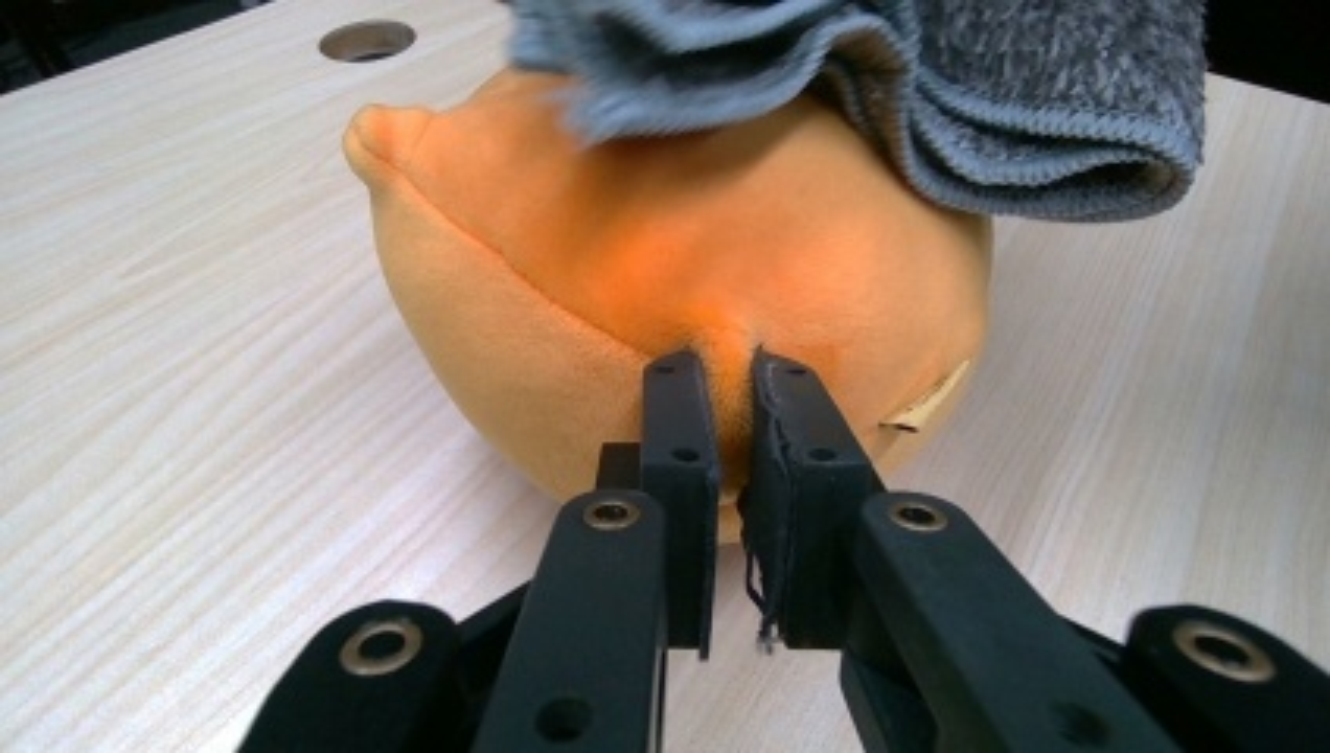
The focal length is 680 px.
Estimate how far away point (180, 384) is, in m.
0.208
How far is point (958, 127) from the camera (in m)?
0.133
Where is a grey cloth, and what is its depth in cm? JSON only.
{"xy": [1027, 101], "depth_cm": 12.7}
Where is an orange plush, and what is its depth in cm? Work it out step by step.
Location: (735, 240)
Opposite edges: (389, 283), (980, 338)
Size in the image = √((980 - 389)² + (338 - 283)²) = 594 px
Real size ≈ 11.6 cm
Depth = focal length · real size / size in the image = 680 · 11.6 / 594 = 13.3 cm
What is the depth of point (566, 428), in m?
0.118
